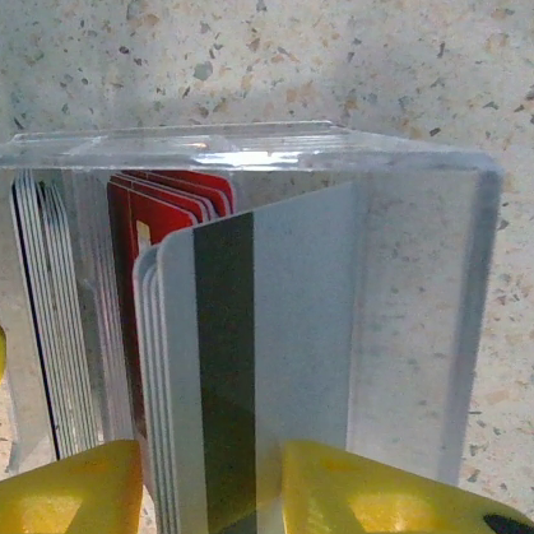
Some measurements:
The gripper, to aim squarely at the pale striped card at 232,389, must move in the image up.
